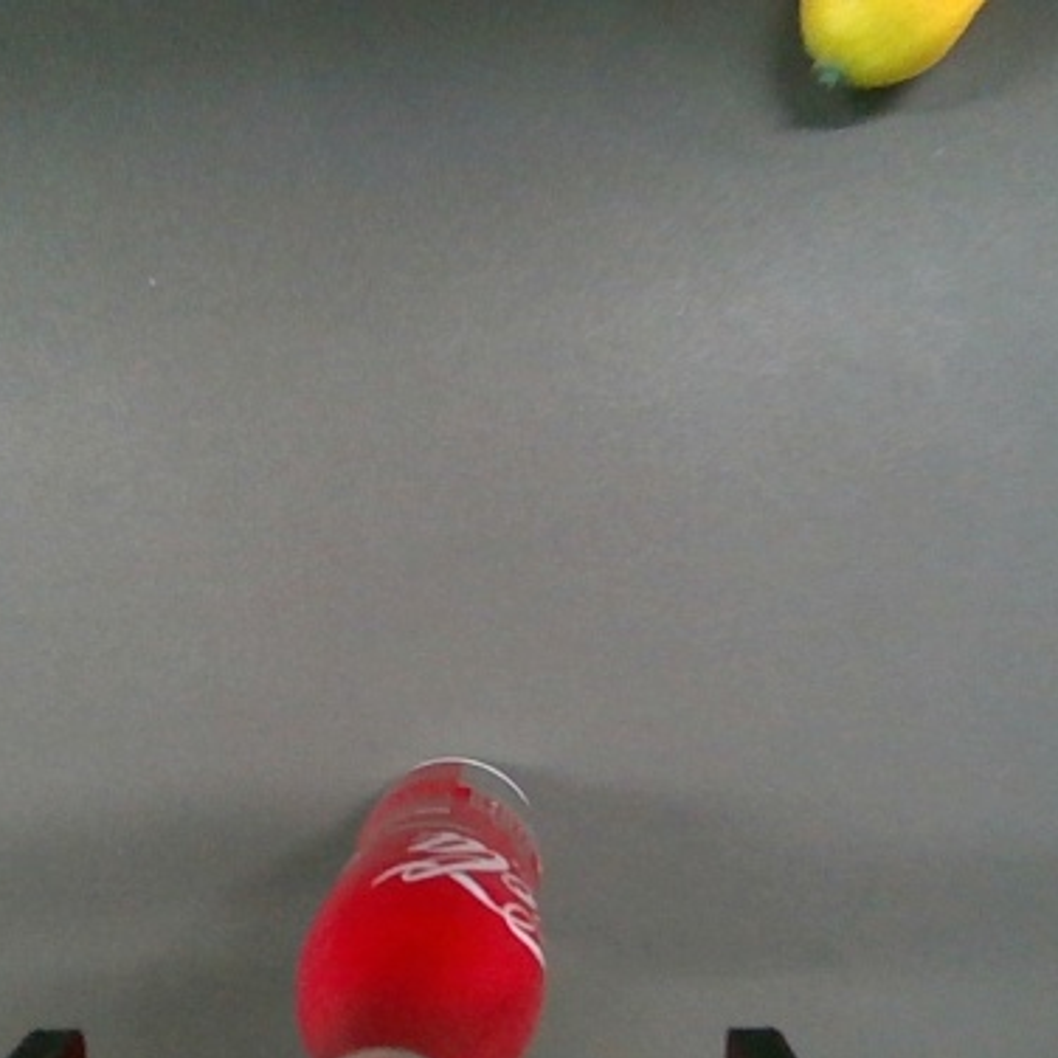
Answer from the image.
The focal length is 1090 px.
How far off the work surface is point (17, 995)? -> It's 0 mm up.
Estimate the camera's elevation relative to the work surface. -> It's 326 mm up.
